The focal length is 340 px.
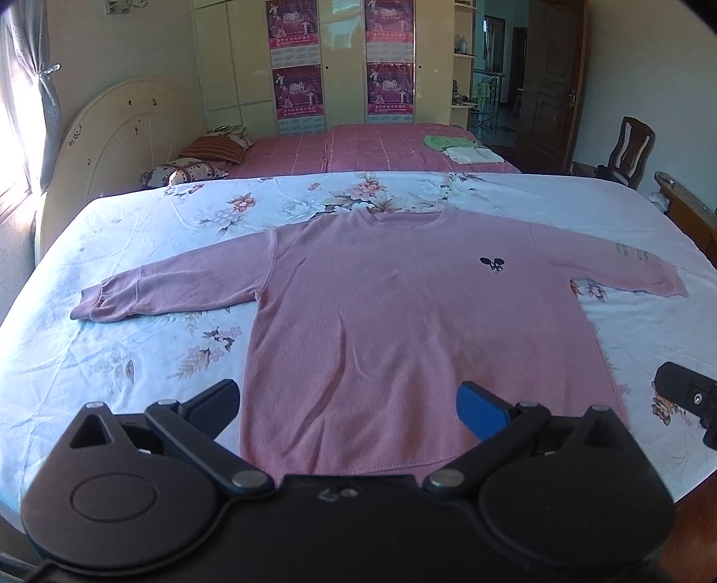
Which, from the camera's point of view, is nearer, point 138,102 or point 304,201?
point 304,201

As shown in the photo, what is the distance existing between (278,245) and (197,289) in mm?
168

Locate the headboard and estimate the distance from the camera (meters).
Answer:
[112,148], 1.137 meters

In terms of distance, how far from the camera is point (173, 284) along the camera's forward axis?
20.80 inches

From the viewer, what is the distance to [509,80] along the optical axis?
3889mm

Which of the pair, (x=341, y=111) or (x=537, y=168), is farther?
(x=537, y=168)

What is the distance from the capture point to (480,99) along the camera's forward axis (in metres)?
3.73

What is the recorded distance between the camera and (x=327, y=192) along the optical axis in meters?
0.74

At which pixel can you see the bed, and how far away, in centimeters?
(135, 359), 41.4 centimeters

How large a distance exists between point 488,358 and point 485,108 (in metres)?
4.78

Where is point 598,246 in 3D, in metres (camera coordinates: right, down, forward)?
(0.538, -0.125, 0.569)

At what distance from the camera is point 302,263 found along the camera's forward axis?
1.825 ft

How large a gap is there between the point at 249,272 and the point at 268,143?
1877 mm

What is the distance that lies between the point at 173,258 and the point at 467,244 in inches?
22.07

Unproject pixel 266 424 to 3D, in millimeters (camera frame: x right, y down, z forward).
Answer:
(-93, 134, 348)

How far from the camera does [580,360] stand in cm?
37.6

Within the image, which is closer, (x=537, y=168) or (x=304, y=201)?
(x=304, y=201)

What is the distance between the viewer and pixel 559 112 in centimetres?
238.8

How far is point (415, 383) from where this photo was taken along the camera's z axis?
37.6cm
